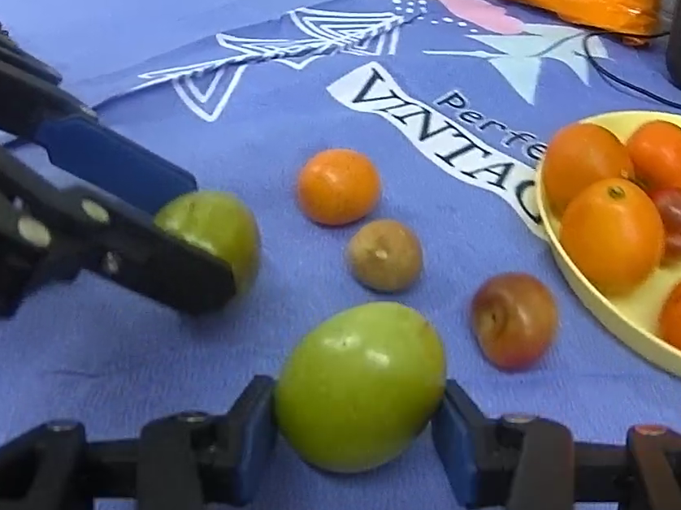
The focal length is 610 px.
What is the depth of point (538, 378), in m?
0.189
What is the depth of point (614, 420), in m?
0.176
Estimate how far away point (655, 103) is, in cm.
35.2
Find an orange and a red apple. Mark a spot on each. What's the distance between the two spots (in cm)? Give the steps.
Orange: pixel (613, 238), depth ≈ 20.4 cm
Red apple: pixel (514, 311), depth ≈ 18.5 cm
Difference across the image ≈ 4.9 cm
Depth difference = 20.4 - 18.5 = 1.9 cm
Total distance = √(difference across the image² + depth difference²) = √(4.9² + 1.9²) = 5.3 cm
